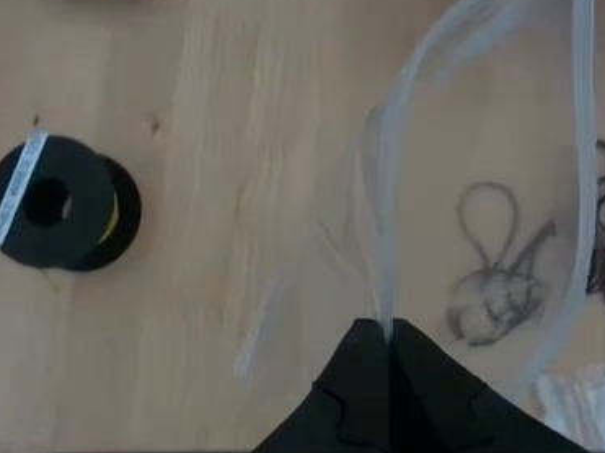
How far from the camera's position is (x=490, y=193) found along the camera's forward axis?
0.897 ft

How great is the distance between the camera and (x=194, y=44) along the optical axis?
0.308 m

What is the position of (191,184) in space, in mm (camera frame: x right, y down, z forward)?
(-61, -23, 297)

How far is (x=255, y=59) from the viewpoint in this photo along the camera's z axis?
0.302 meters

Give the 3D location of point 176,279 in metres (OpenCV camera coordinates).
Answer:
(-0.068, 0.029, 0.291)

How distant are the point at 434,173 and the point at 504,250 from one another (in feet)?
0.179

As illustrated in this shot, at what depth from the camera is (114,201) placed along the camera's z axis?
272mm

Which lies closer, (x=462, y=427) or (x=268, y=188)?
(x=462, y=427)

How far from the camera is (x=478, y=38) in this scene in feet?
0.935

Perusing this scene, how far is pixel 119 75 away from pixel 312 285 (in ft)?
0.537

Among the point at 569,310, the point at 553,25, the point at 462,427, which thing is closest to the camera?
the point at 462,427

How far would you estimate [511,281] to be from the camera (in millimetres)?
265

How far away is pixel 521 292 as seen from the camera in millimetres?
264

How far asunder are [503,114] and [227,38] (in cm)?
15.9

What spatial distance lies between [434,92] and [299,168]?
0.277 feet

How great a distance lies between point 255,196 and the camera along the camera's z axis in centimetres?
29.1

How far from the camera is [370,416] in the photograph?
0.210ft

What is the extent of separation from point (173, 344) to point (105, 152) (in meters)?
0.115

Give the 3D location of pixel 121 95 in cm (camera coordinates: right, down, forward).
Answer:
(-10.2, -7.4, 31.0)

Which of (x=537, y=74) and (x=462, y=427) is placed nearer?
(x=462, y=427)

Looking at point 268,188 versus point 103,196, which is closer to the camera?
point 103,196

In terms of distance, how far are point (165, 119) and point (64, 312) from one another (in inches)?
4.73

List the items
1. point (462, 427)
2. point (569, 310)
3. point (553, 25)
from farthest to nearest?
point (553, 25) → point (569, 310) → point (462, 427)
